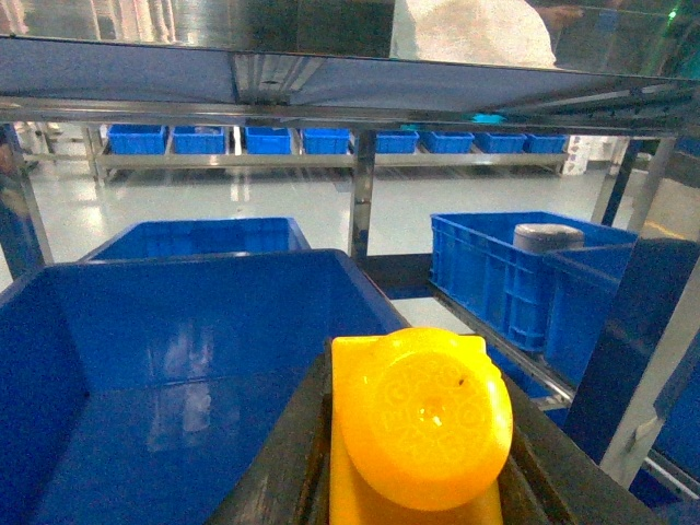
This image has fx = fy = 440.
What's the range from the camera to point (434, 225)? 1034mm.
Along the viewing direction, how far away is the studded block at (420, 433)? 65mm.
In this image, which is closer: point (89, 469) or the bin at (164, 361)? Point (89, 469).
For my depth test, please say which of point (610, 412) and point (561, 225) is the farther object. Point (561, 225).
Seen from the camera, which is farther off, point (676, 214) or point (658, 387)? Point (658, 387).
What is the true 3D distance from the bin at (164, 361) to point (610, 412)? 495mm.
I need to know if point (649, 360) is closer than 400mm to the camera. Yes.
